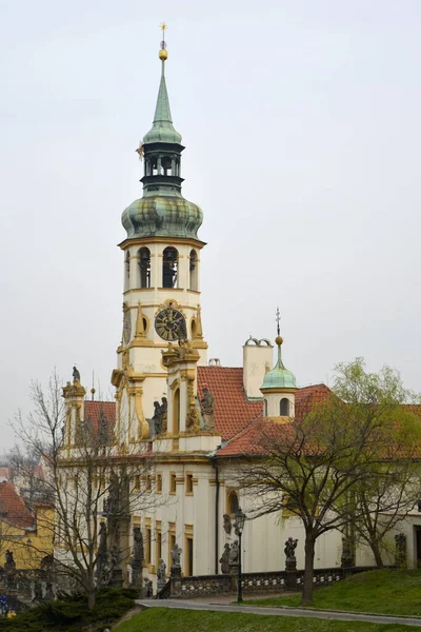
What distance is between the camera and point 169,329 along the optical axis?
78125 mm

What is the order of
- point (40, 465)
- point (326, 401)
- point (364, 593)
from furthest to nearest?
point (40, 465)
point (326, 401)
point (364, 593)

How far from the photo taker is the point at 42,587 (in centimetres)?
6675

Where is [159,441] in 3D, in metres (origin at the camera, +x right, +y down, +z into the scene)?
(-2.89, 7.12, 67.88)

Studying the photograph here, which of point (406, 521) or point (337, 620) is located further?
point (406, 521)

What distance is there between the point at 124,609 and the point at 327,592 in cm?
788

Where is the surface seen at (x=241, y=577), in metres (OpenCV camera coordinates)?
(1.25, 10.55, 48.38)

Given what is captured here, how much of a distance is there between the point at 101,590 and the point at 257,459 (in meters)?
10.5

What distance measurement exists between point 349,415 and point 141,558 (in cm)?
1985

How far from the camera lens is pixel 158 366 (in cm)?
7706

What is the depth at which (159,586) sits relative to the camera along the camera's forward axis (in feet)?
173

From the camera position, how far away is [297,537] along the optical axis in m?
56.5

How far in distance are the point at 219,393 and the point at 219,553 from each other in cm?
971

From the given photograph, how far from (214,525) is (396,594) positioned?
1915 centimetres

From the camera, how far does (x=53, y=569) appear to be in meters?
57.3

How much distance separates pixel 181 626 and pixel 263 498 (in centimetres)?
1376

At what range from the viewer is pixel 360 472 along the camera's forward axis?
150 ft

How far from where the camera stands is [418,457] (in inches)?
1976

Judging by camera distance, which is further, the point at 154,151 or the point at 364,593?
the point at 154,151

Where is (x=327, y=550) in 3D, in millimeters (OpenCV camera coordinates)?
(5590, 11155, 57125)

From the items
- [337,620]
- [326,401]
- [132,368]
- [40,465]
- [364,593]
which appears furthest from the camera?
[132,368]

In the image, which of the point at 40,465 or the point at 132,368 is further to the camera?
the point at 132,368

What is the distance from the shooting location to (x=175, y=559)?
165ft
